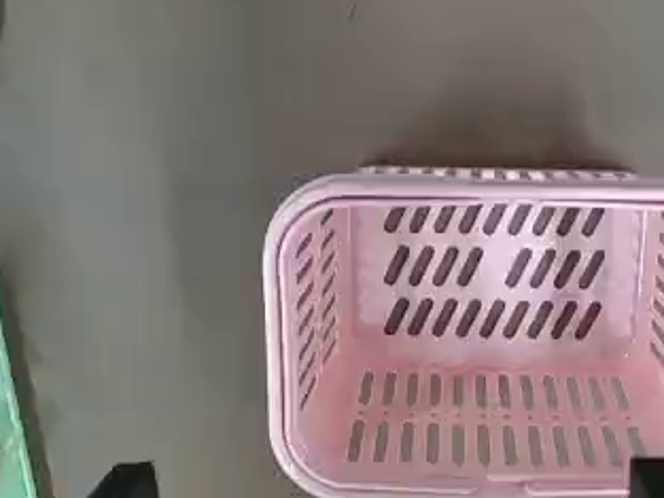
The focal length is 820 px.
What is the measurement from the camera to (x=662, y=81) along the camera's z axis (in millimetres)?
547

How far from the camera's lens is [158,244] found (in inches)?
25.43

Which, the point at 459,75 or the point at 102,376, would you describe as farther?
the point at 102,376

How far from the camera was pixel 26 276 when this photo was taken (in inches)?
26.44

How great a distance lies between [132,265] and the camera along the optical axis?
0.66 meters

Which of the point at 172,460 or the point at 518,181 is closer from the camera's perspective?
the point at 518,181

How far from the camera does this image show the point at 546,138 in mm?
574

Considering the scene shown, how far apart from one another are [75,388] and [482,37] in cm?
42.3

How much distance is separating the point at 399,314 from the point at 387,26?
0.712 ft

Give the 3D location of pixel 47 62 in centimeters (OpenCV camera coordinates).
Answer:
(-20.3, -13.6, 61.4)

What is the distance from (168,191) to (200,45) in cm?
11.2

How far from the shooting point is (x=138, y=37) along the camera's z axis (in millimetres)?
597

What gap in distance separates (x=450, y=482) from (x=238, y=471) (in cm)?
23.9

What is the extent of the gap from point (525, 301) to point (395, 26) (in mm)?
227

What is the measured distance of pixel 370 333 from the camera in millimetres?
643

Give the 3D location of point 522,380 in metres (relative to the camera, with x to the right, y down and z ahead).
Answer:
(0.144, 0.098, 0.613)

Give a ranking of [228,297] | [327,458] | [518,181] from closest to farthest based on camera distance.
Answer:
[518,181]
[327,458]
[228,297]

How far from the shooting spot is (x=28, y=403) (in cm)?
70.7

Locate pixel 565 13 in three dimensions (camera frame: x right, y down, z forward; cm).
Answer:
(16.2, -16.3, 54.4)

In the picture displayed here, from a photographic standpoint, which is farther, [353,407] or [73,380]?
[73,380]

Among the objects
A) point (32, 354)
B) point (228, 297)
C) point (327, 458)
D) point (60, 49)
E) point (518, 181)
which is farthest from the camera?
point (32, 354)

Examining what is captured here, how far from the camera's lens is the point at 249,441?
687 millimetres

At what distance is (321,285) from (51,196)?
23.0 centimetres
